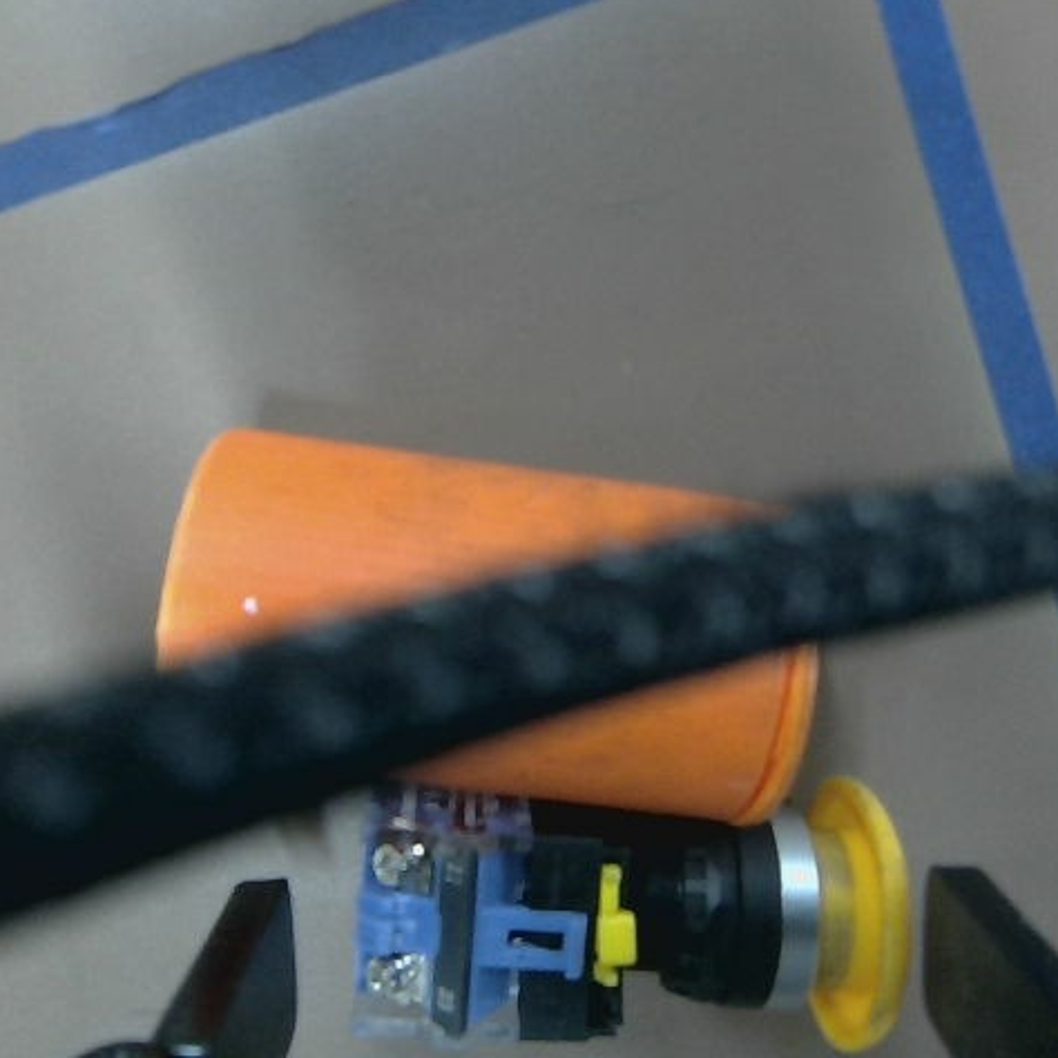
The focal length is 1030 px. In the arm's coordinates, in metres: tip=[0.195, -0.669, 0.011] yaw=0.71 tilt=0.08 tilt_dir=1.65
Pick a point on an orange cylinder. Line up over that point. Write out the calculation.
Orange cylinder: at (302, 527)
Going straight down, the gripper lands at: (599, 897)
Error right in the picture ≈ -0.039 m
Error up in the picture ≈ 0.060 m
Picture right, in the arm's axes = (cos(yaw), sin(yaw)) = (cos(0.71), sin(0.71)) = (0.758, 0.652)
Picture up, in the arm's axes = (-sin(yaw), cos(yaw)) = (-0.652, 0.758)
Move = error right * picture right + error up * picture up = -0.039 * (0.758, 0.652) + 0.060 * (-0.652, 0.758) = (-0.069, 0.020) m
Target = tip + move = (0.195, -0.669) + (-0.069, 0.020) = (0.126, -0.649) m
Length of the move = sqrt((-0.069)^2 + 0.020^2) = 0.072 m
Lined up before moving (within 0.02 m)? 0.072 >= 0.02, so no
